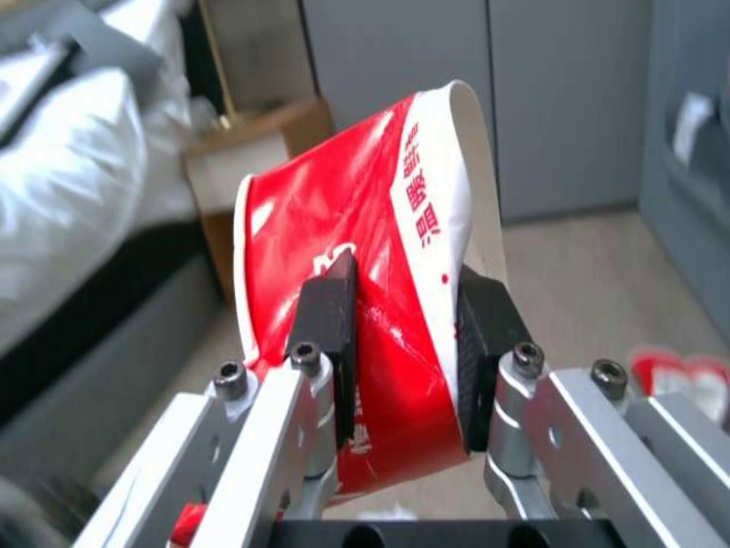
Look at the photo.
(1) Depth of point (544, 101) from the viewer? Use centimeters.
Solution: 120.3
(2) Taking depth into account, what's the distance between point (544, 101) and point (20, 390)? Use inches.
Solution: 59.5
